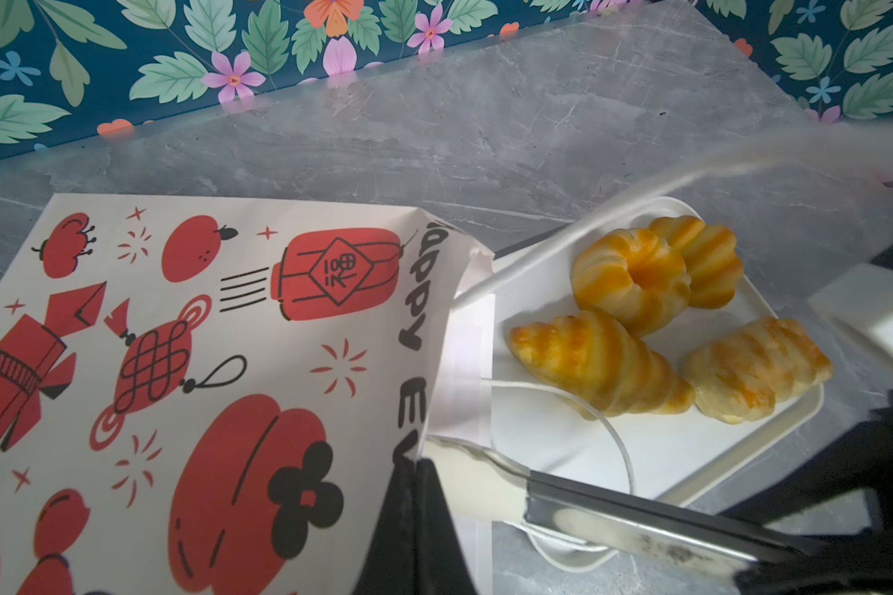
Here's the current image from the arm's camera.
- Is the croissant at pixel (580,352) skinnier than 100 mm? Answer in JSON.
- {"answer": true}
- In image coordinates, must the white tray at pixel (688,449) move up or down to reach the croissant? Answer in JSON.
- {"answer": "up"}
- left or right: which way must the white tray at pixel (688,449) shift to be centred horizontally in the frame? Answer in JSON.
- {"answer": "left"}
